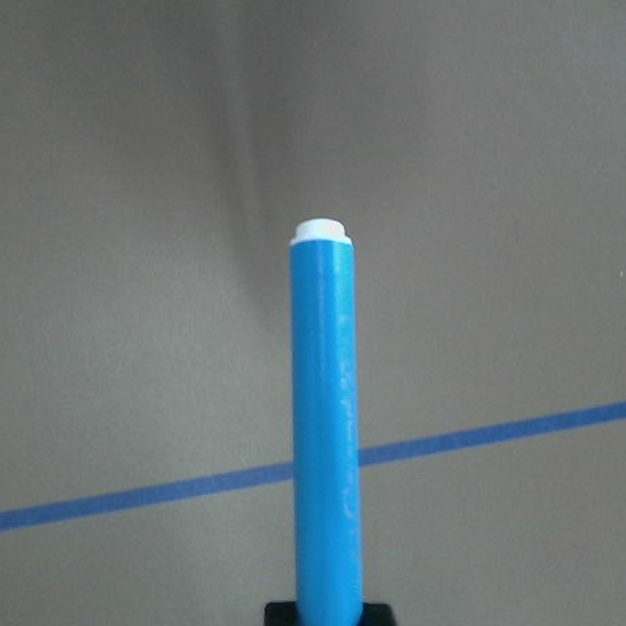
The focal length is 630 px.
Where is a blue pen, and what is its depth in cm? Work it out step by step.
Location: (322, 259)
Endpoints: (293, 423), (356, 421)
Size in pixels = sqrt((356 - 293)**2 + (423 - 421)**2) = 63 px
Actual size ~ 1.3 cm
Depth = focal length * actual size / size in pixels = 630 * 1.3 / 63 = 13.0 cm
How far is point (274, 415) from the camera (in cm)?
31.0
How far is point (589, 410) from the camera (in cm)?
33.5
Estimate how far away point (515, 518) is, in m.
0.351
